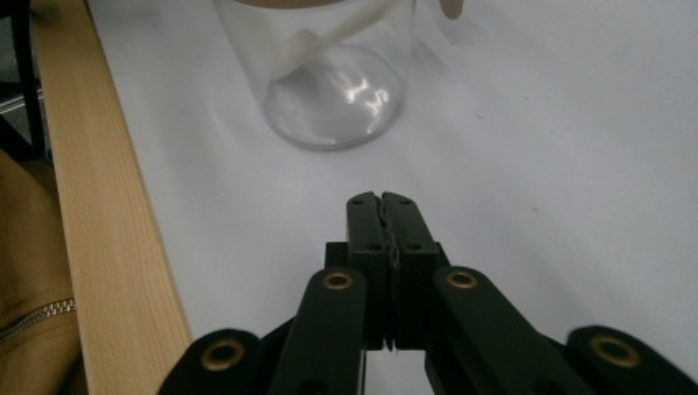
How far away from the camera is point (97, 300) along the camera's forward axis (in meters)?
0.162

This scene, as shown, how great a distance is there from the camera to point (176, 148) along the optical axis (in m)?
0.183

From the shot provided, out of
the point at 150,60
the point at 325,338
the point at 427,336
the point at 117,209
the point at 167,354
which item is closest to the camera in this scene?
the point at 325,338

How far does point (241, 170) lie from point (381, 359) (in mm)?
107

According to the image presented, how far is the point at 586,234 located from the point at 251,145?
0.518 feet

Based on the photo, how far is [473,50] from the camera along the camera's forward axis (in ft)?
0.653

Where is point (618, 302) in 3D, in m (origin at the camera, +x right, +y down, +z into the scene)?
(0.103, 0.039, 0.135)

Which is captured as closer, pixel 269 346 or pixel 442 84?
pixel 269 346

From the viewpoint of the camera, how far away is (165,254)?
15.8 cm

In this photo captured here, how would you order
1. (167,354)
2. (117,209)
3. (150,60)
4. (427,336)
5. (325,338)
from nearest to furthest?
(325,338)
(427,336)
(167,354)
(117,209)
(150,60)

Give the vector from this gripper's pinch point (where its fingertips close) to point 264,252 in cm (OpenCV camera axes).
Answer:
(-4.5, 1.5, 4.2)

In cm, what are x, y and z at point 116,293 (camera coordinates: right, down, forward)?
(-10.6, 4.4, 16.3)

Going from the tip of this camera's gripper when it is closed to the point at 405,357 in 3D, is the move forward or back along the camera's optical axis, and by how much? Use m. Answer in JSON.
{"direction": "forward", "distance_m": 0.021}

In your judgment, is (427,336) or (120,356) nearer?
(427,336)

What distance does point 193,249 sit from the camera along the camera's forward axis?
158 mm

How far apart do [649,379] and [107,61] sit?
0.894 feet

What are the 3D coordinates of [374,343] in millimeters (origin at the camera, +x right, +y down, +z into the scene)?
(6, 32, 78)

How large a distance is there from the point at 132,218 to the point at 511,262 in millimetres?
181

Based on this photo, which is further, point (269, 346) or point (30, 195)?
point (30, 195)

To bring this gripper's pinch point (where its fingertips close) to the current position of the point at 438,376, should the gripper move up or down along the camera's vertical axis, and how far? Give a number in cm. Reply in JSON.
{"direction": "down", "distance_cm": 2.6}

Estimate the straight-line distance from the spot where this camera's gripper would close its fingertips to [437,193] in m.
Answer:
0.059

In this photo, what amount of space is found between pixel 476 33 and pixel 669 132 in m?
0.107

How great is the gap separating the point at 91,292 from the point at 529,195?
0.204 metres

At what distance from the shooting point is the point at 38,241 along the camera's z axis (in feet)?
0.647

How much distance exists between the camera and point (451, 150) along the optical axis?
0.559 ft

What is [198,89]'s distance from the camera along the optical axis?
0.202m

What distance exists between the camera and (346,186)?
0.166 m
